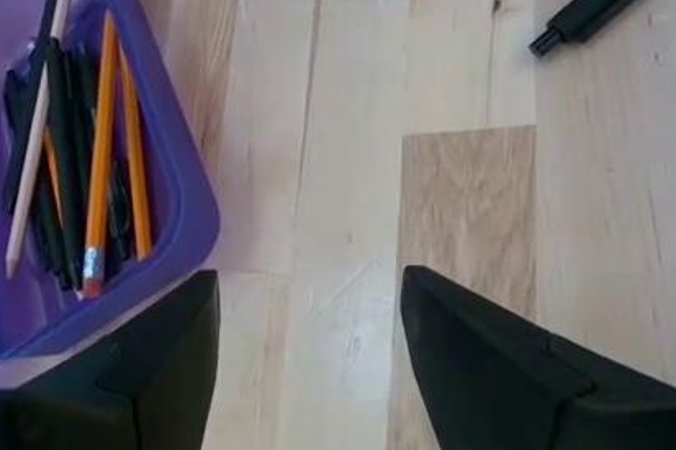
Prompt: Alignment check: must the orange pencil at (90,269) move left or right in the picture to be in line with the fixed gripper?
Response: Right.

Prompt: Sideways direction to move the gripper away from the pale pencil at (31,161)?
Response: Right.

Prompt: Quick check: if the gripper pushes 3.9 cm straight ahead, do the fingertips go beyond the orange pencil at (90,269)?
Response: Nope.

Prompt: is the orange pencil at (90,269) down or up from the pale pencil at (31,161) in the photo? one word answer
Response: Down.

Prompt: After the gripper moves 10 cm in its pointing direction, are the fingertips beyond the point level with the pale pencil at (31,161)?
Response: Nope.

